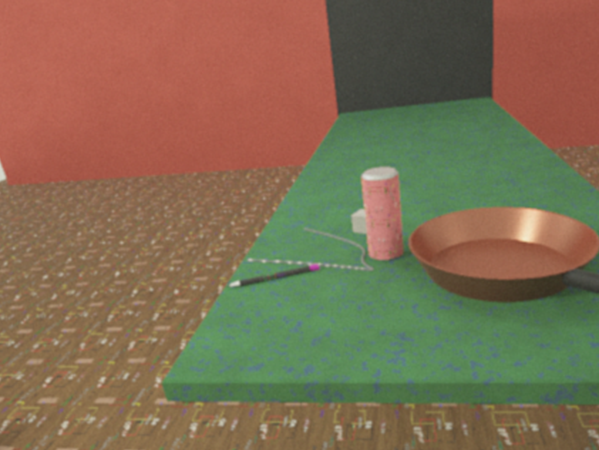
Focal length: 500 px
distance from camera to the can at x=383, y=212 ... 0.73 metres
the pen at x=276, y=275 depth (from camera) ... 0.75 metres
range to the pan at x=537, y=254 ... 0.70 metres
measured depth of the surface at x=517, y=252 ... 0.71 metres
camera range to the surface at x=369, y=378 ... 0.51 metres
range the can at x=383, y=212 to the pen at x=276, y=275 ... 0.18 metres
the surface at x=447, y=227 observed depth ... 0.77 metres
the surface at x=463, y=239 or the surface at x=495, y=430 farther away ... the surface at x=495, y=430
